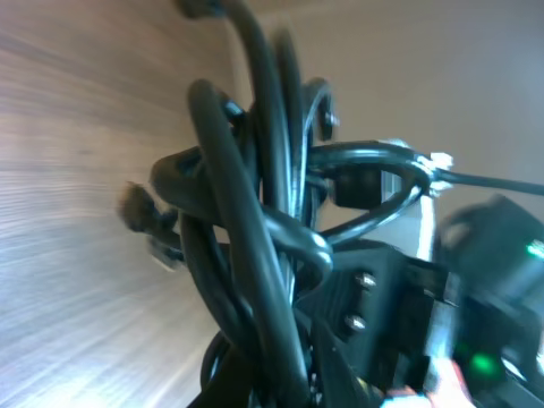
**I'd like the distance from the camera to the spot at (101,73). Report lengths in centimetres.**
It's about 41.9 cm away.

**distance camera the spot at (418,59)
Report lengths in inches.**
It's roughly 29.9 in from the lens.

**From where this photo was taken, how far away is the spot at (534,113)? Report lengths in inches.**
Maybe 27.9 in.

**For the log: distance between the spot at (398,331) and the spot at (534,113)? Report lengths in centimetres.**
The distance is about 74.4 cm.

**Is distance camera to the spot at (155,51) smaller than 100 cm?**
yes

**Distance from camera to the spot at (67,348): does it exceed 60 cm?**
no

